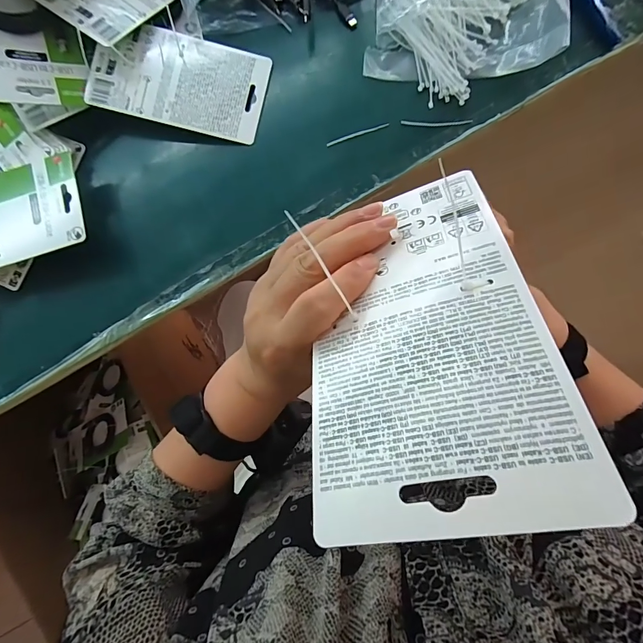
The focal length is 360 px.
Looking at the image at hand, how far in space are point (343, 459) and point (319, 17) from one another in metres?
0.469

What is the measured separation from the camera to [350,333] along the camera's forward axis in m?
0.178

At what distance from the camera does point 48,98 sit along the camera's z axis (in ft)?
1.240

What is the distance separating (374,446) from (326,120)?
1.184ft

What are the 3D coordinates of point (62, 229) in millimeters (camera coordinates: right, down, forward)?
(-262, -93, 368)

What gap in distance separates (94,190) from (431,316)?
43.4 centimetres

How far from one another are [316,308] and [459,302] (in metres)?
0.065

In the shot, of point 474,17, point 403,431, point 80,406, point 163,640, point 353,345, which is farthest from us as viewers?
point 80,406

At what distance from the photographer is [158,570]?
9.87 inches

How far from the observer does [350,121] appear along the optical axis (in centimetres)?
38.4

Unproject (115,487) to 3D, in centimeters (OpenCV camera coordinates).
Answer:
(-16.2, 13.0, 28.6)

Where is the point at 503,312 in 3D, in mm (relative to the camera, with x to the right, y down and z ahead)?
(75, -4, 150)

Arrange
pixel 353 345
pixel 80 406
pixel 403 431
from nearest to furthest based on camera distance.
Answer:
1. pixel 403 431
2. pixel 353 345
3. pixel 80 406

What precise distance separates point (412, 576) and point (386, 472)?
0.363 feet

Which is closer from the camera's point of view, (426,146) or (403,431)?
(403,431)

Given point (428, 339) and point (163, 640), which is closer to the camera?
point (428, 339)

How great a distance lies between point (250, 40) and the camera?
1.329ft

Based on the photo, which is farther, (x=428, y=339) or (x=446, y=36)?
(x=446, y=36)

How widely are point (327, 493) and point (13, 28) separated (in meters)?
0.516

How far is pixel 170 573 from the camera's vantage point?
0.254 metres

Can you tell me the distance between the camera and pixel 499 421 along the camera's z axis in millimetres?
128

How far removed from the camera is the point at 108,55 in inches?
15.15

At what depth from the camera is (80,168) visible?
0.419 metres
